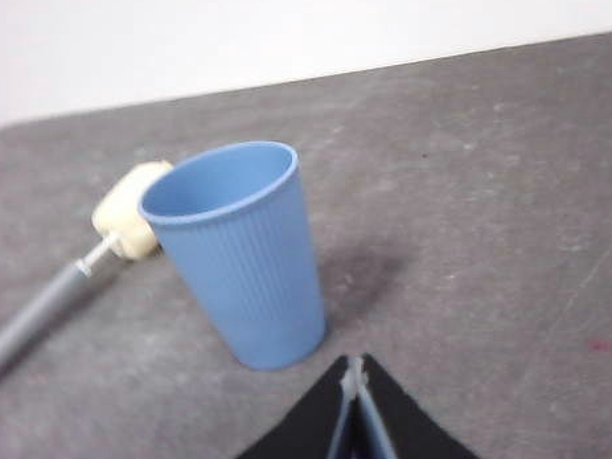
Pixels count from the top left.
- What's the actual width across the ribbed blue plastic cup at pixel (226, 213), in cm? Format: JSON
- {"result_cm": 6.8}
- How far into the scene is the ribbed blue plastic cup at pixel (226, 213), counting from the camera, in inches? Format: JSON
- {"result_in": 10.5}
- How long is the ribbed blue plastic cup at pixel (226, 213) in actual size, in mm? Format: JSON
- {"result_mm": 122}
